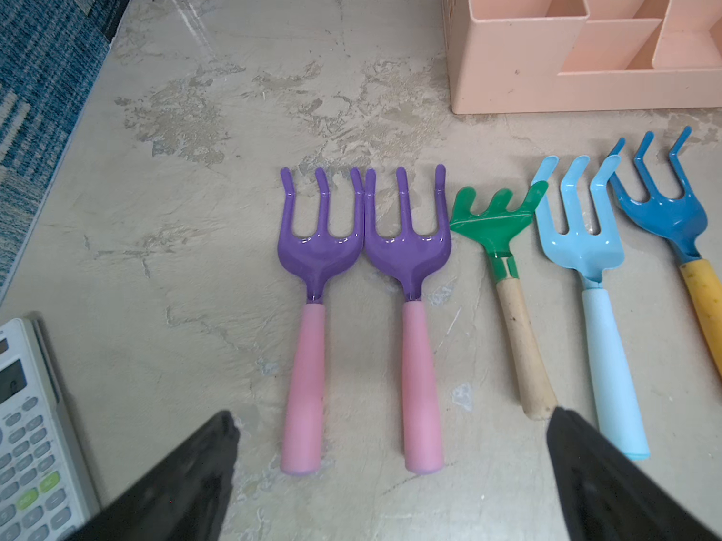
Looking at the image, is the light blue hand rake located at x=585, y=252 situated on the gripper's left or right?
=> Right
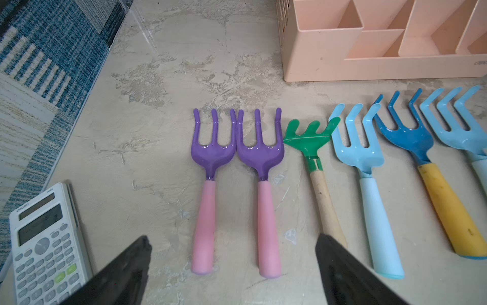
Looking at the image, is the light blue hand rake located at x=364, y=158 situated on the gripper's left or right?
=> Right
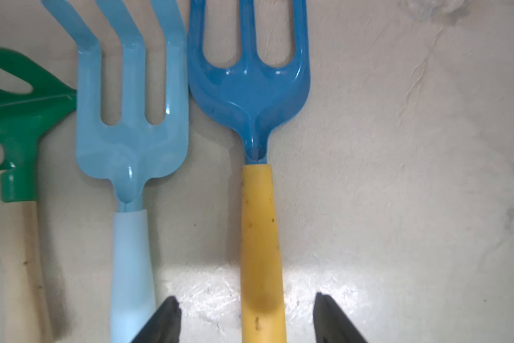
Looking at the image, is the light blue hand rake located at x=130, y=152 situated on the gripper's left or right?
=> Left
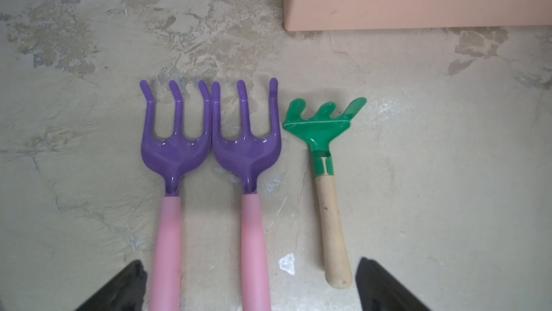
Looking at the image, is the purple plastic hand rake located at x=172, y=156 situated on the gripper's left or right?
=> Left
